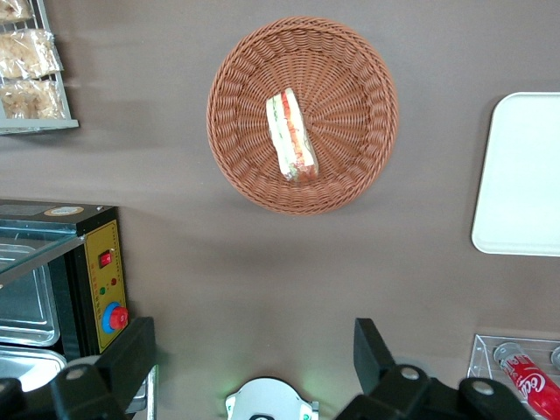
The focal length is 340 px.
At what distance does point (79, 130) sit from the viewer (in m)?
0.62

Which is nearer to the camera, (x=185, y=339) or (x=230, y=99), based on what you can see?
(x=230, y=99)

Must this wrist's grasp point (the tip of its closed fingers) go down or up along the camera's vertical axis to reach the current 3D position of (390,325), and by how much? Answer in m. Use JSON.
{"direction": "down", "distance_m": 0.164}

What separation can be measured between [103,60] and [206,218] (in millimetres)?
323

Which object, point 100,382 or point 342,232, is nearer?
point 100,382

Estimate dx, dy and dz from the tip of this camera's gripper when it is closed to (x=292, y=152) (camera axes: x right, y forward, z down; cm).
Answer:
(2.7, 32.3, -14.1)

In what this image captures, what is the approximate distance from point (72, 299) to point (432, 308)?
643 millimetres

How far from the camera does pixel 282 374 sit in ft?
2.37

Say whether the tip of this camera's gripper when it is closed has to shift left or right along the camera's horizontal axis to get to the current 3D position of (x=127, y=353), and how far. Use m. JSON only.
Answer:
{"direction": "left", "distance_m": 0.044}

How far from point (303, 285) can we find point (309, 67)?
1.280 ft

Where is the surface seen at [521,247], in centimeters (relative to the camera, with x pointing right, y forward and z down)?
(41.7, 58.8, 5.7)

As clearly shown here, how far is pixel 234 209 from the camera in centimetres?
63.0

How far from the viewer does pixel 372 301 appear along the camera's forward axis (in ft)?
2.14

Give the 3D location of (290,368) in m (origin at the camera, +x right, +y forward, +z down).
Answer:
(0.016, 0.715, 0.326)

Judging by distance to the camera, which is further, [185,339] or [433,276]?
[185,339]

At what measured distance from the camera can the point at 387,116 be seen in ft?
1.68

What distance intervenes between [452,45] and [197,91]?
414 mm

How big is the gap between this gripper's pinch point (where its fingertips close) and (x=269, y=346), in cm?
58.7

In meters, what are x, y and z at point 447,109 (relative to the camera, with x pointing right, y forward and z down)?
(0.265, 0.543, -0.168)

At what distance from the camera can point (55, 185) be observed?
65.5 cm

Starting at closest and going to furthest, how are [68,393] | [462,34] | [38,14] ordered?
[68,393] → [462,34] → [38,14]

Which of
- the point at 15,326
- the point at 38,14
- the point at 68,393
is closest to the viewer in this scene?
the point at 68,393

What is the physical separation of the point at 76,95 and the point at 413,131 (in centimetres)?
59.0

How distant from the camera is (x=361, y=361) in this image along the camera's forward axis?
5.23 inches

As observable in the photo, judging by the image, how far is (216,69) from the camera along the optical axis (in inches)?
22.24

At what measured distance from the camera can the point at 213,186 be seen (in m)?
0.62

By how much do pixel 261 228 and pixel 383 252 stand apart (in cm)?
23.0
